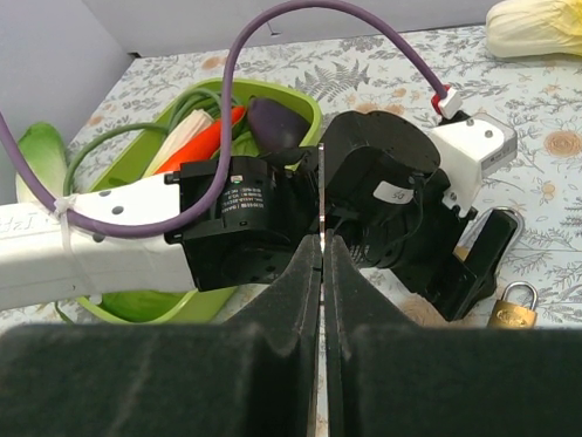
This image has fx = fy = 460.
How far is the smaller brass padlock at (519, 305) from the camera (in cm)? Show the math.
Physical size ~ 3.8 cm
Edges: (494, 305), (536, 305)
Size in pixels = 536 - 494 = 42 px
Distance from the camera = focal length * physical size / size in pixels = 460 * 3.8 / 42 = 41.6 cm
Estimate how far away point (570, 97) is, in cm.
55.4
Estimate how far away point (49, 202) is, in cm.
27.3
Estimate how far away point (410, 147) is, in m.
0.286
